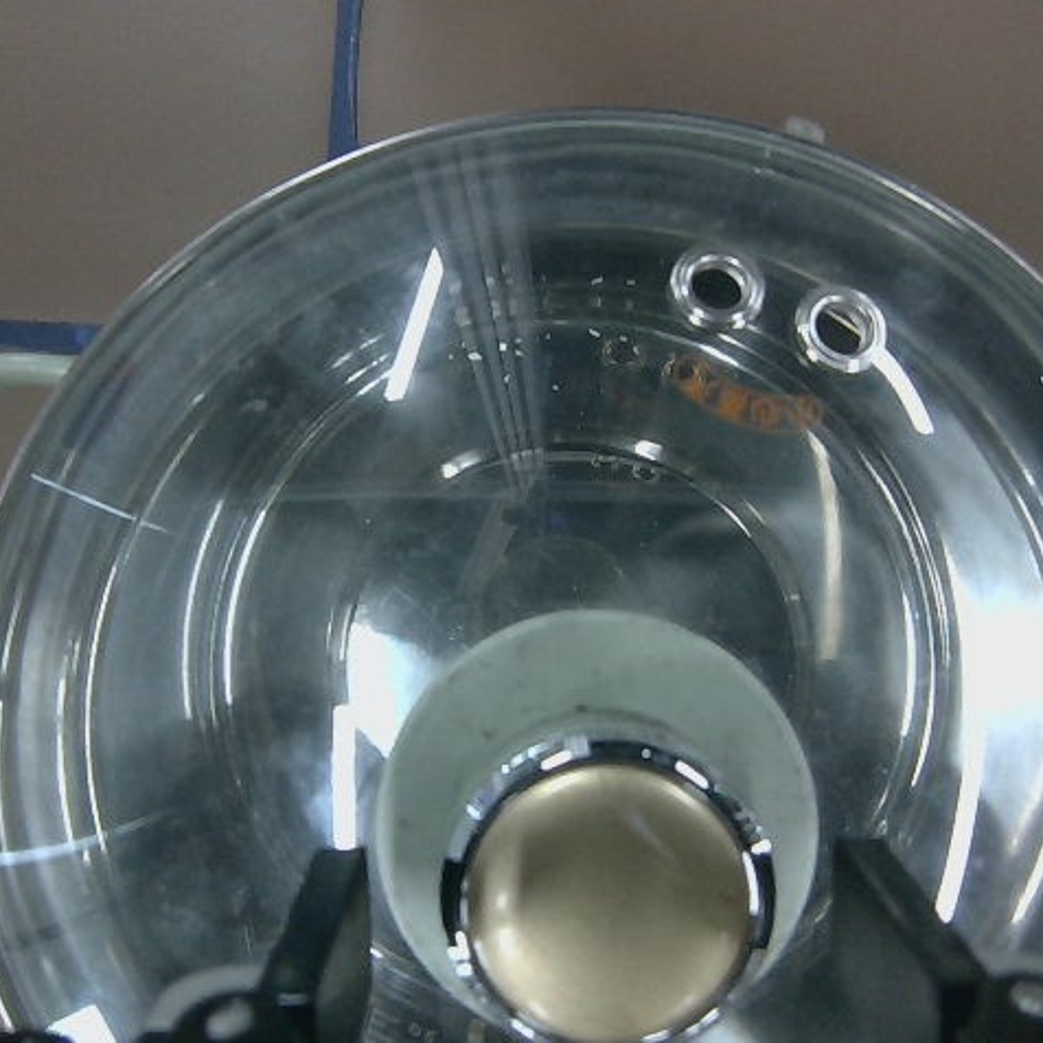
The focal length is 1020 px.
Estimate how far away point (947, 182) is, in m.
0.319
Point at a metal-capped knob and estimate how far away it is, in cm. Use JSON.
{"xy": [610, 892], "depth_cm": 13.1}
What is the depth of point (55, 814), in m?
0.200
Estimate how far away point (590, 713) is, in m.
0.147
